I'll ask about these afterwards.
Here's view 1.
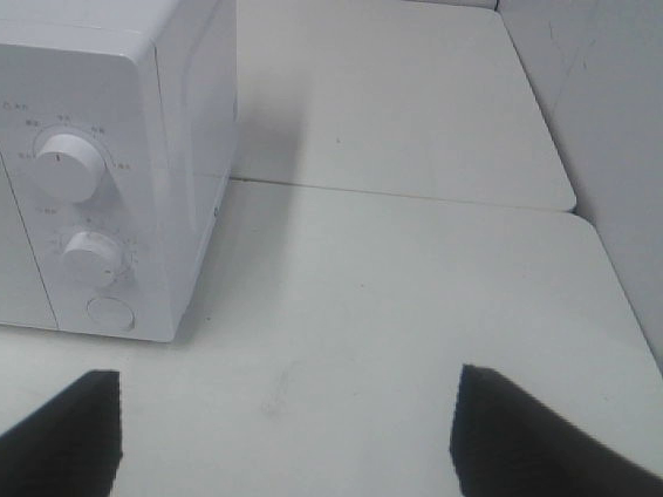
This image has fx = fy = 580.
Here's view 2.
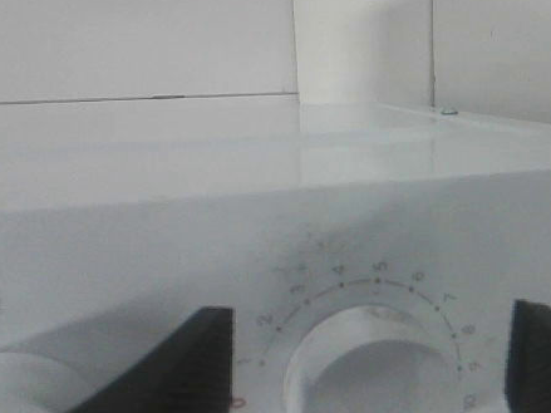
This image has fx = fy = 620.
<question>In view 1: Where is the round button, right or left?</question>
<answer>Left</answer>
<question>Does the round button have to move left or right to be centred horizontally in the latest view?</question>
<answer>Left</answer>
